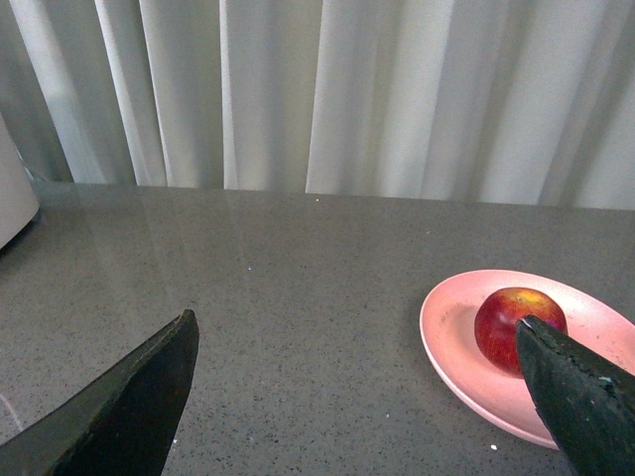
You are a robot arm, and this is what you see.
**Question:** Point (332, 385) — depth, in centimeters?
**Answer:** It's 37 centimeters away.

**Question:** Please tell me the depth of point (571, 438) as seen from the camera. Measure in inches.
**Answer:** It's about 3 inches away.

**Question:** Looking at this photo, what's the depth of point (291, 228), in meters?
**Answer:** Its depth is about 0.63 meters.

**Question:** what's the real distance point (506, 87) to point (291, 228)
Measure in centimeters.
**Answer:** I get 41 centimeters.

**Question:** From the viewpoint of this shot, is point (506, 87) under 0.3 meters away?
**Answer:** No

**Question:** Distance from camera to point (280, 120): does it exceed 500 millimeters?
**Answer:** Yes

